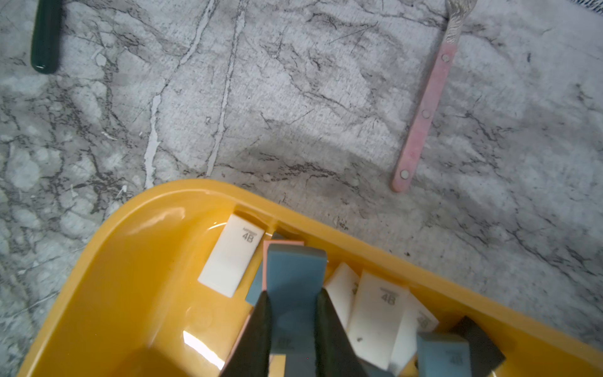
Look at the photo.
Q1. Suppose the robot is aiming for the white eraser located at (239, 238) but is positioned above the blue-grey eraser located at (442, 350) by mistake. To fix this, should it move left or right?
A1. left

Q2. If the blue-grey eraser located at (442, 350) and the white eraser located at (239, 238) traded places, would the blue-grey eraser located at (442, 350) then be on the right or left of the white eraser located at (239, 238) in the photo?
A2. left

